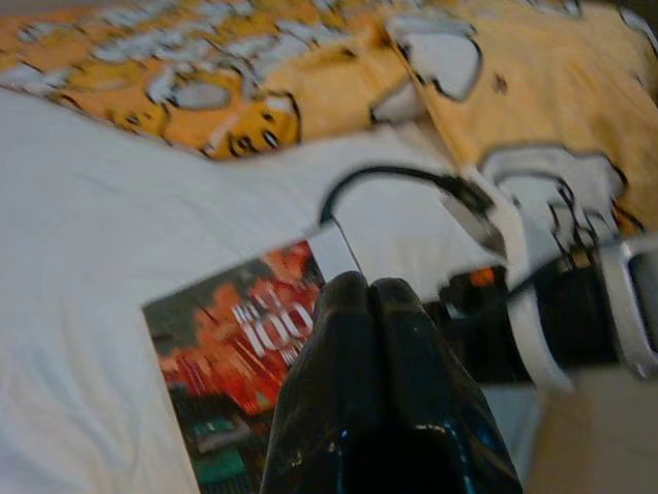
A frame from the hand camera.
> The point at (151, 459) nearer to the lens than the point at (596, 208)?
Yes
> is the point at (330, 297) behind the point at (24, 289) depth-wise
No
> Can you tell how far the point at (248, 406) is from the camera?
24.8 centimeters
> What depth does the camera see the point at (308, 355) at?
7.1 centimeters
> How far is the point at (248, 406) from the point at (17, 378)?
15.7 centimeters
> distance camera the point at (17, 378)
27.4 centimeters
